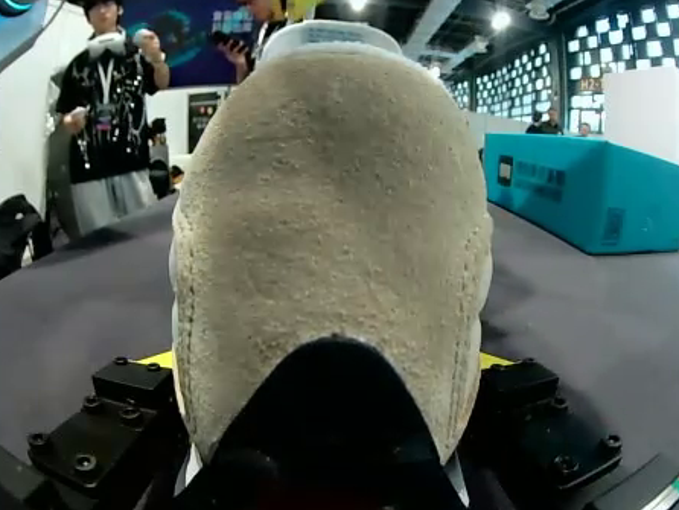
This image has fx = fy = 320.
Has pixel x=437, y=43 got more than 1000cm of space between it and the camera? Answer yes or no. no
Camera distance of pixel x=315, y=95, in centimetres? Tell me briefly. The camera sees pixel x=315, y=95 at a depth of 5.9cm.
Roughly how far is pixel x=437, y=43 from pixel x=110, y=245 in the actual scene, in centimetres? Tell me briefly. Going straight from pixel x=437, y=43 to pixel x=110, y=245 covers 736.6cm.
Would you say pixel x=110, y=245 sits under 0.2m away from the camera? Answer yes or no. no
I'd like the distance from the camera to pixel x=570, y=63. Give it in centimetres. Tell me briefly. The camera is separated from pixel x=570, y=63 by 397.2cm.
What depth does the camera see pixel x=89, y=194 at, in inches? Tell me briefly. The estimated depth of pixel x=89, y=194 from the camera is 42.1in.
